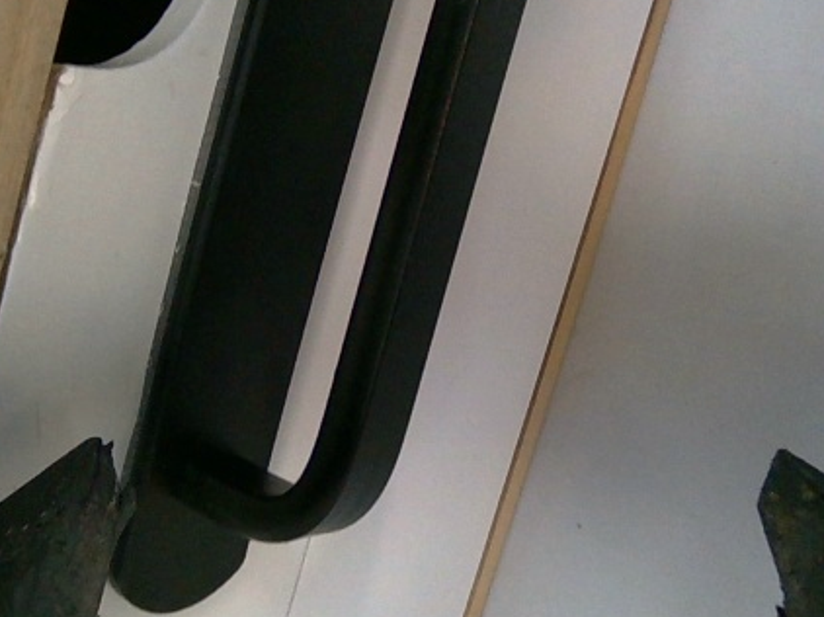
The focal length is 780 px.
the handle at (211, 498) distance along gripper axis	13 mm
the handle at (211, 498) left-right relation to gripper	left
